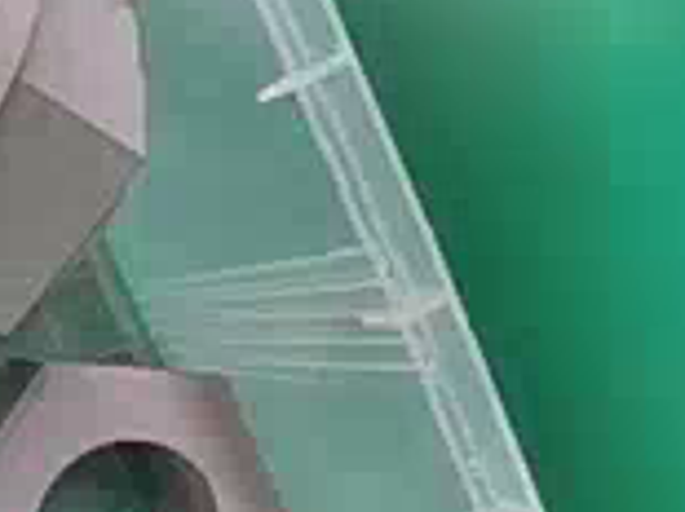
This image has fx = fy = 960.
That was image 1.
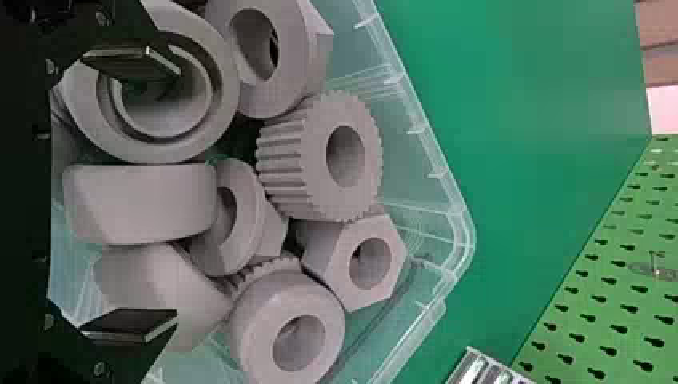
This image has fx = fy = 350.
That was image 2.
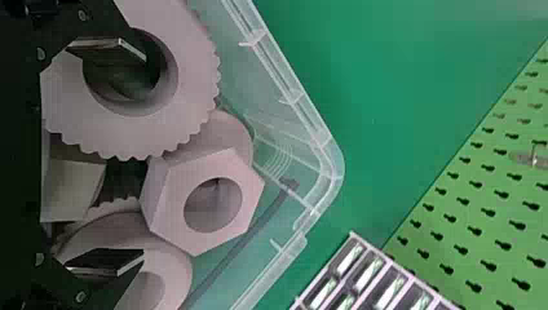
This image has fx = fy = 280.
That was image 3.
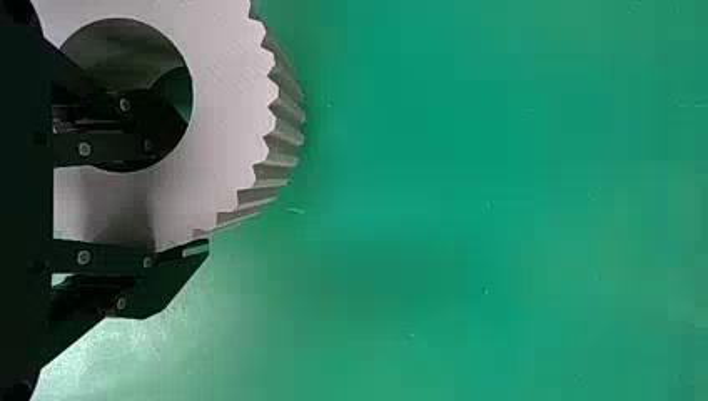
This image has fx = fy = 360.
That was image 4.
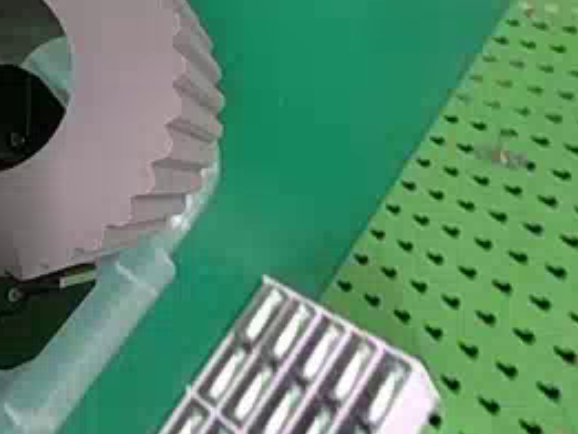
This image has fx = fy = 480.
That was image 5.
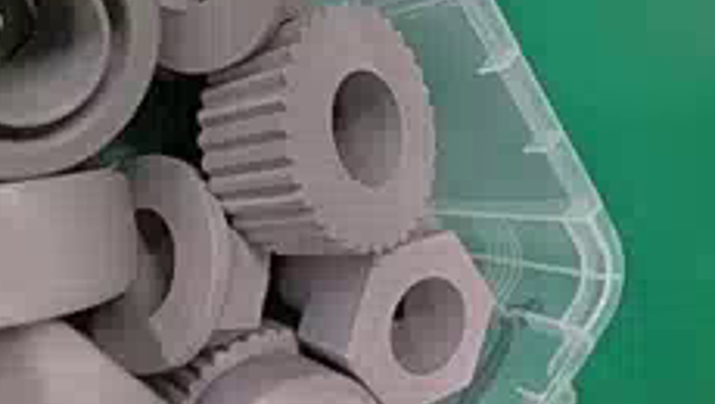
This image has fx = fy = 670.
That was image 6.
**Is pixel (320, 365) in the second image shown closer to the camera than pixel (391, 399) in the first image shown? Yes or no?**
No

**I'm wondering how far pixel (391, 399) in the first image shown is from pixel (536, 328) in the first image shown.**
0.198m

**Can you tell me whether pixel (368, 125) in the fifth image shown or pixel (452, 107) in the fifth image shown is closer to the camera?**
Pixel (368, 125) in the fifth image shown

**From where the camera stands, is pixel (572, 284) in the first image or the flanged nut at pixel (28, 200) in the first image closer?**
The flanged nut at pixel (28, 200) in the first image

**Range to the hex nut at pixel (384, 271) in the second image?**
0.342m

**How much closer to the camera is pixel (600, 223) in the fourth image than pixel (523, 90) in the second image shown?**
0.292m

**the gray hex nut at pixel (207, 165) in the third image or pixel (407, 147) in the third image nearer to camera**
The gray hex nut at pixel (207, 165) in the third image

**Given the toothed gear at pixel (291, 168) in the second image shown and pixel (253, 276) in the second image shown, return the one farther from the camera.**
Pixel (253, 276) in the second image shown

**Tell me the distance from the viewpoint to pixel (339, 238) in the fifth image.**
0.730m

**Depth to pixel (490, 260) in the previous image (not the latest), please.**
0.673m

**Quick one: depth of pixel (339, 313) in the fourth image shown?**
0.283m

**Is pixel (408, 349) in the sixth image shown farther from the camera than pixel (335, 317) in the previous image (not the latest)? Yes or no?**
No

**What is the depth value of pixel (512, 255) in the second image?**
0.644m

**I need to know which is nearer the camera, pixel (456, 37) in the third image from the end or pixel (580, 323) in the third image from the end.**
Pixel (456, 37) in the third image from the end

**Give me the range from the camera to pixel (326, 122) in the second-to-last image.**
0.602m

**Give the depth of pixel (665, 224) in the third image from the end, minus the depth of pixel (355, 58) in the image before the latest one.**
-0.272m

